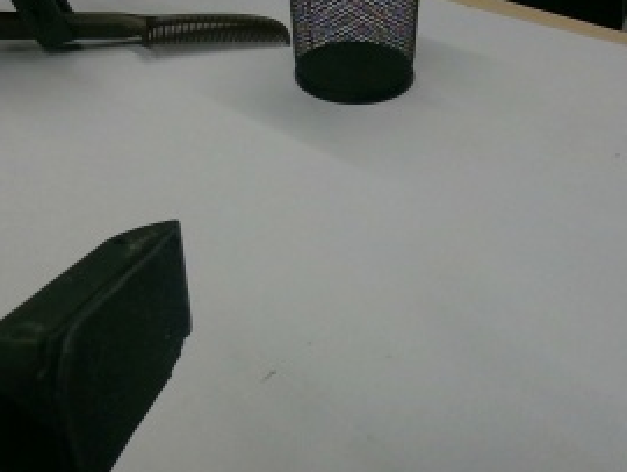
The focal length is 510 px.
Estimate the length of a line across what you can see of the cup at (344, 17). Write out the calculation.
True size ≈ 7.5 cm
Edges: (293, 17), (416, 17)
Size in pixels = 416 - 293 = 123 px
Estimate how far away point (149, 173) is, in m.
0.264
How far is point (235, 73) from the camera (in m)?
0.350
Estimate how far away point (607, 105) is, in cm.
33.4
